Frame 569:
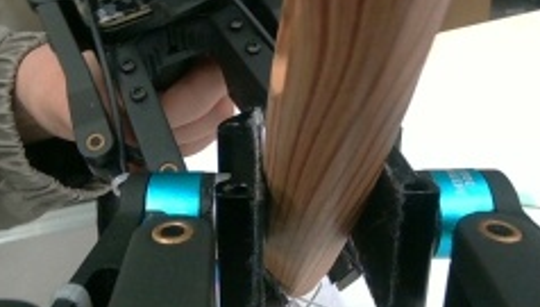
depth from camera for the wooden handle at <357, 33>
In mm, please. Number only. 57
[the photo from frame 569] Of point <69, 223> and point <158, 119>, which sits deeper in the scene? point <69, 223>
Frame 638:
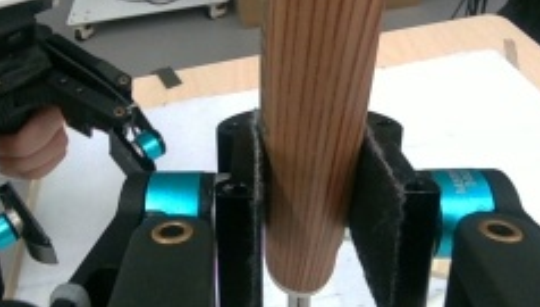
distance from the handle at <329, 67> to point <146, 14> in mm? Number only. 2150
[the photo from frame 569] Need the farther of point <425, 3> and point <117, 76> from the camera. point <117, 76>
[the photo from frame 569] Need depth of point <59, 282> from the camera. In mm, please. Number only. 1264
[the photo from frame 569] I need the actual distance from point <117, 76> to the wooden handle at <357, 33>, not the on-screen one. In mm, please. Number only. 111
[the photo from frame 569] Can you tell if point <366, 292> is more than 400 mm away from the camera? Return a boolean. False
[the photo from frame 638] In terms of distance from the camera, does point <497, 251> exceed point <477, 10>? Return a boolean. False
